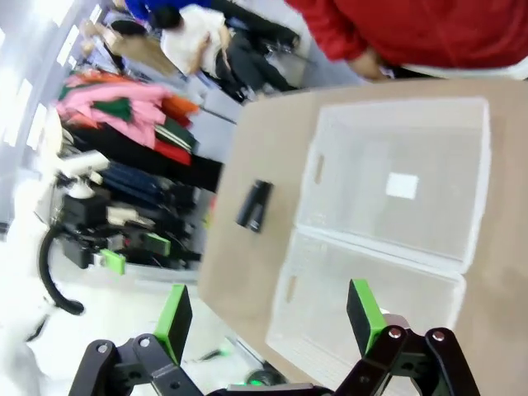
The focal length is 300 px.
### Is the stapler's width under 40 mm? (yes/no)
no

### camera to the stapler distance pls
approximately 667 mm

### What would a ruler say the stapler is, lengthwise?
approximately 111 mm

